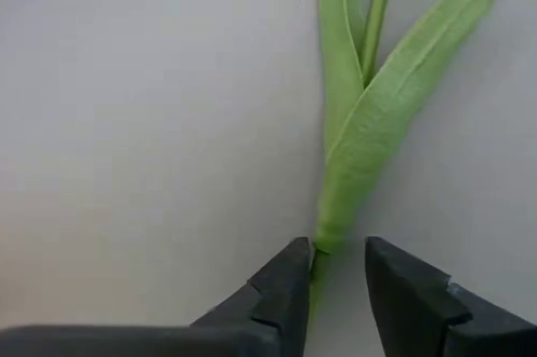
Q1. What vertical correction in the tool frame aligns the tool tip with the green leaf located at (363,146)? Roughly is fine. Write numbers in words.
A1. up: four centimetres

